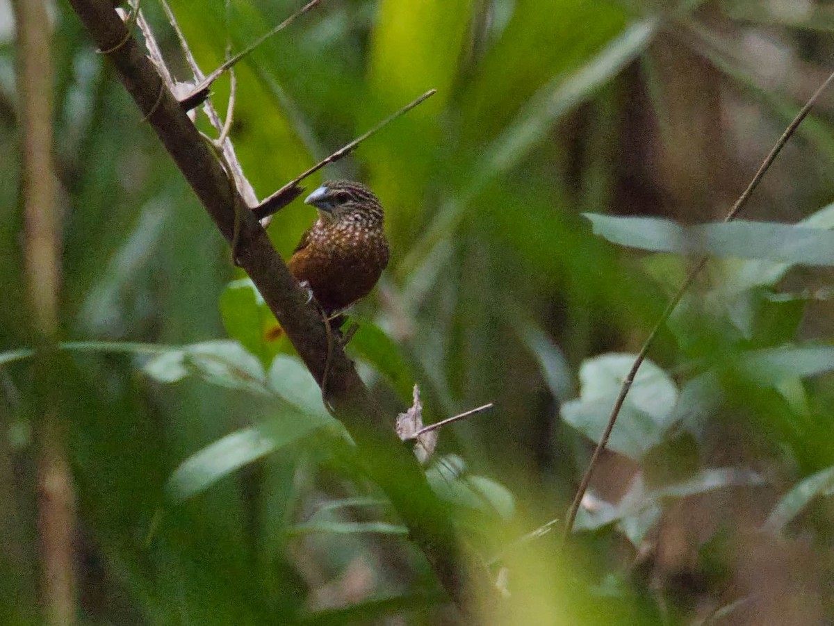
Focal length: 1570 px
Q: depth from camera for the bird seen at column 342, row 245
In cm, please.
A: It's 84.5 cm away.
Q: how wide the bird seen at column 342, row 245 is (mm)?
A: About 48 mm.
